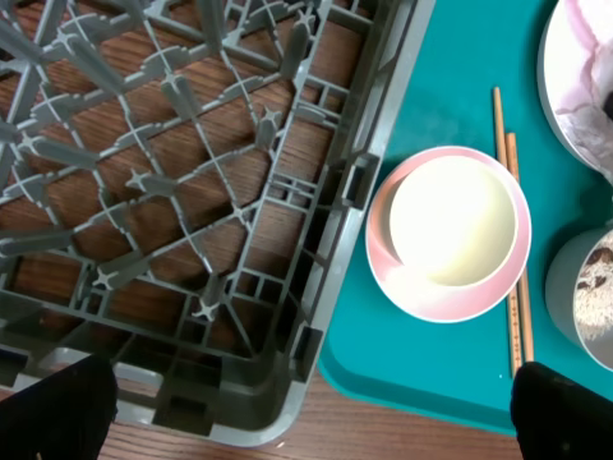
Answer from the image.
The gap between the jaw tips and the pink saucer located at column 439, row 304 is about 0.21 m.
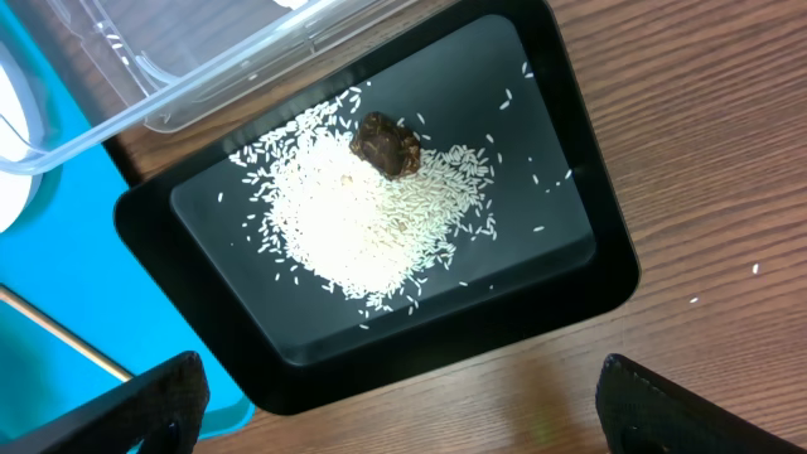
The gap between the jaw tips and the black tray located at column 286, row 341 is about 0.25 m.
